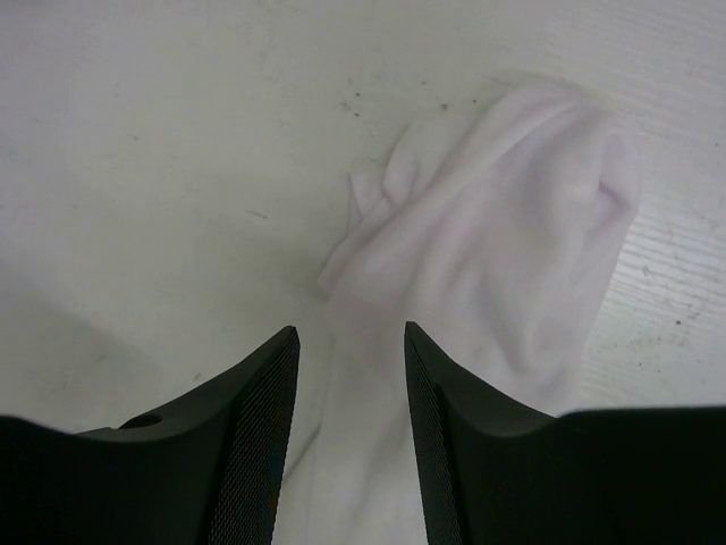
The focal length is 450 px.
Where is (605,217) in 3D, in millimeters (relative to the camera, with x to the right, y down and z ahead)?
(97, -24, 178)

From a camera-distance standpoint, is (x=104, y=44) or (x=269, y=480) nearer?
(x=269, y=480)

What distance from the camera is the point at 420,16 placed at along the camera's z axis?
0.193 metres

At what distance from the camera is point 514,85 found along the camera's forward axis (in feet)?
0.618

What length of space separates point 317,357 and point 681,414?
186 millimetres

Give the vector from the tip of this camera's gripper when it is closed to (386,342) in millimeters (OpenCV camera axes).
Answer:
(14, 10, 51)

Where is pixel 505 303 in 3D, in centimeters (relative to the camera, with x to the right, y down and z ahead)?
(5.1, 1.0, 16.2)

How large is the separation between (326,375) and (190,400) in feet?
0.417

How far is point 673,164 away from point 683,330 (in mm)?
69

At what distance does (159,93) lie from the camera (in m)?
0.216

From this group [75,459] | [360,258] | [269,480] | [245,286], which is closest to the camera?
[75,459]

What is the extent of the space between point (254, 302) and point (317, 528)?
4.50 inches

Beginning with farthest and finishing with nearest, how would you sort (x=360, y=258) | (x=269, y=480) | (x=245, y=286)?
1. (x=245, y=286)
2. (x=360, y=258)
3. (x=269, y=480)

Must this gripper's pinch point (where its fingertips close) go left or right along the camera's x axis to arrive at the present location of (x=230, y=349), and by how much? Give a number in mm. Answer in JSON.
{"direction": "left", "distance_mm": 61}

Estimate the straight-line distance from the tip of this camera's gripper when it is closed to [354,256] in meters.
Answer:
0.056

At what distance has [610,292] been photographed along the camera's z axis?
0.615ft

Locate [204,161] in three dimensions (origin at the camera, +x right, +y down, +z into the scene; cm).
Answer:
(-7.7, -5.5, 21.4)

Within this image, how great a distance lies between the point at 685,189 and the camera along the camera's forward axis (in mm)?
180

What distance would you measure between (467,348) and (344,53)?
0.457 feet

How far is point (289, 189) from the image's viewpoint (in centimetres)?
20.8

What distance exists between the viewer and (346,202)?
0.672ft

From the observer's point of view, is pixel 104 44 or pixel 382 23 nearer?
pixel 382 23

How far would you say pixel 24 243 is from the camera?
0.235 m

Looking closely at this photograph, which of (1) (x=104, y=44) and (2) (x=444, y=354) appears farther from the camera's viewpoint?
(1) (x=104, y=44)

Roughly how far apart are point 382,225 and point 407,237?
0.061 ft

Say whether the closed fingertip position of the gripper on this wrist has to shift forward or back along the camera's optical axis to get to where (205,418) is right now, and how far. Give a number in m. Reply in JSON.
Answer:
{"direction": "back", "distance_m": 0.074}

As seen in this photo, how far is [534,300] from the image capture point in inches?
6.16
